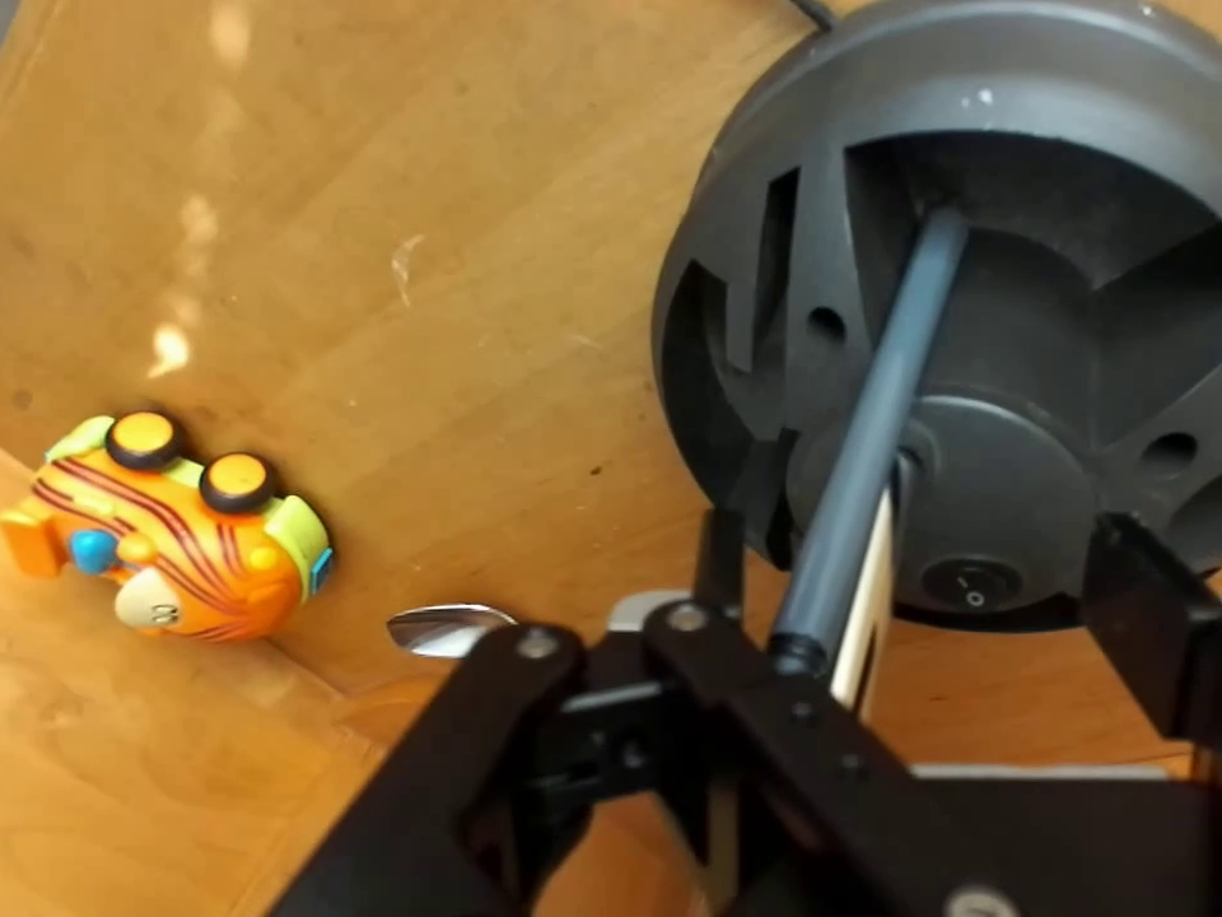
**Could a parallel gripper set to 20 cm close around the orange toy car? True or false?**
true

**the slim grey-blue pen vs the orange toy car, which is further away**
the orange toy car

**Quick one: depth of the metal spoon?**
around 45.1 cm

